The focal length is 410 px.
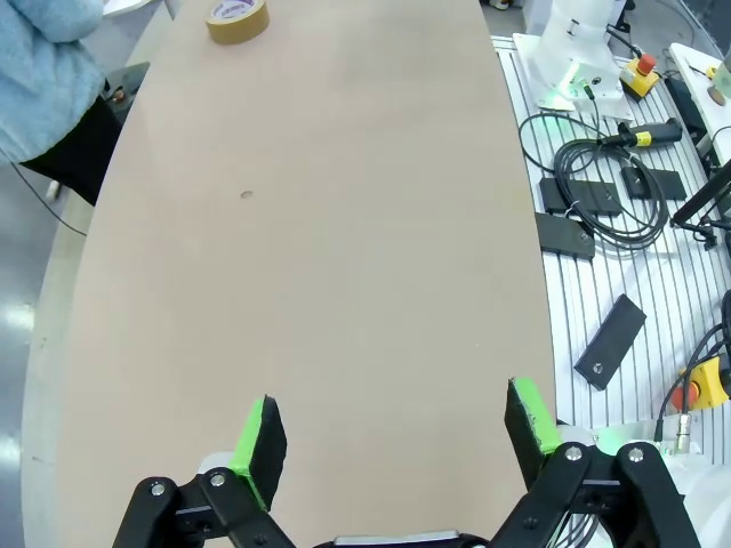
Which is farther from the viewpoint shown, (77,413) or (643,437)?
(643,437)

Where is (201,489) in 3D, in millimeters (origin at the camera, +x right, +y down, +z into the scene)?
(-43, 56, 94)

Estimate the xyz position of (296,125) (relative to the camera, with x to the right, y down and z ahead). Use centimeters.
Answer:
(-9.1, -21.1, 53.4)

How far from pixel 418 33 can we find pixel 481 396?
0.560m

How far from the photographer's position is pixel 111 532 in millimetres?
359

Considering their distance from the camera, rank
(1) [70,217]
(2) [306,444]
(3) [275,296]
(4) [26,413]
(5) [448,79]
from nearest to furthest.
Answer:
(2) [306,444] < (3) [275,296] < (5) [448,79] < (4) [26,413] < (1) [70,217]

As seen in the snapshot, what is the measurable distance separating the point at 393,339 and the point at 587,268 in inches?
15.13

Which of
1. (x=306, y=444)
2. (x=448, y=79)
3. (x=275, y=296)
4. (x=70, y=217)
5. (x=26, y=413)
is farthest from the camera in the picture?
(x=70, y=217)

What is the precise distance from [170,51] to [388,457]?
73.9cm

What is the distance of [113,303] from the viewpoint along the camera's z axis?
0.456m

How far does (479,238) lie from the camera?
1.532 feet

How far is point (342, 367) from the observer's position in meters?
0.423

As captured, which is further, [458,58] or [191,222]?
[458,58]

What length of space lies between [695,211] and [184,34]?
36.75 inches

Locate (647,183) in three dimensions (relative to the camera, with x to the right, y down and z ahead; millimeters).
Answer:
(532, -180, 633)

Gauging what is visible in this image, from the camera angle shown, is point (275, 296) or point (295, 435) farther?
point (275, 296)

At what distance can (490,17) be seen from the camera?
6.511ft

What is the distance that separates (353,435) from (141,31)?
2.812 metres

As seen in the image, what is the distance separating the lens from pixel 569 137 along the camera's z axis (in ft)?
2.278

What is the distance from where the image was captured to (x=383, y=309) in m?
0.442

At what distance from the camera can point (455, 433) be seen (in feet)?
1.295

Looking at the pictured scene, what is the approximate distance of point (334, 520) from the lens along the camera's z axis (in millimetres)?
368

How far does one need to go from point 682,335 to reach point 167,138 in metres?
0.890
